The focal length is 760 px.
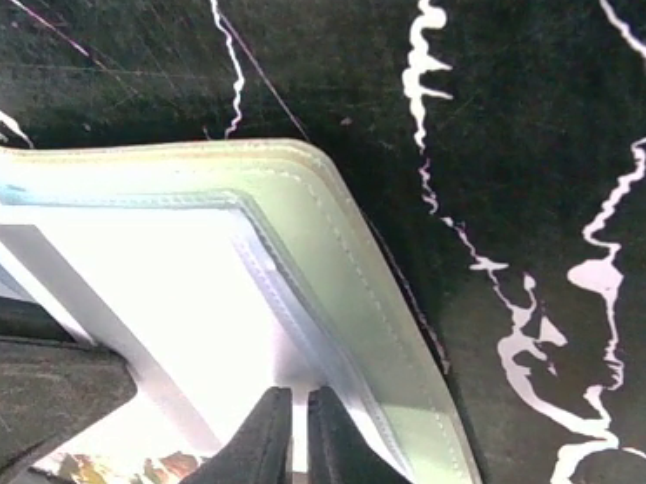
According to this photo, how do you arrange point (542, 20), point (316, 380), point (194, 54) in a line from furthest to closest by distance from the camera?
point (316, 380) > point (194, 54) > point (542, 20)

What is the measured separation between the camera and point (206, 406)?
0.170m

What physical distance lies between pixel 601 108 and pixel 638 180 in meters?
0.011

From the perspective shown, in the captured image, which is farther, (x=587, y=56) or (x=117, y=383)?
(x=117, y=383)

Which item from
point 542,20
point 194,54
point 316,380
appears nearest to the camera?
point 542,20

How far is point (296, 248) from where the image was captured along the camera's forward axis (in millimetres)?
114

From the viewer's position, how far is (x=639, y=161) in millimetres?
88

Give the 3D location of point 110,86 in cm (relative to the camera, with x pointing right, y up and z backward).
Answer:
(-3.2, 2.3, -11.5)

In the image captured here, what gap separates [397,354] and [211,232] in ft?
0.124

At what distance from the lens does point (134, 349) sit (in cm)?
15.6

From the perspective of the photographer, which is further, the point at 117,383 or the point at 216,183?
the point at 117,383

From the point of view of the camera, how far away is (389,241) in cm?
11.5

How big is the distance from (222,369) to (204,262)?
38 mm

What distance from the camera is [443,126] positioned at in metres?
0.095

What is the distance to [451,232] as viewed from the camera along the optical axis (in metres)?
0.108

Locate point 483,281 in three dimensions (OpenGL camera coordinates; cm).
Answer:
(2.4, -0.6, -11.3)

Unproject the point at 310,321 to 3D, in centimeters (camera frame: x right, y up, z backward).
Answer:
(-0.2, -1.3, -12.6)

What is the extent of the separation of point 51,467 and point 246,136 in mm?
248

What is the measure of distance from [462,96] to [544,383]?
0.057 metres

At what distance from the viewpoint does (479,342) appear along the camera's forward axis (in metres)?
0.124

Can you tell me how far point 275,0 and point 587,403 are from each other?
8.1 cm

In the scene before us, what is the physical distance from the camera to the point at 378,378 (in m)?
0.134

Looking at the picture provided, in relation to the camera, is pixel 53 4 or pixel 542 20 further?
pixel 53 4
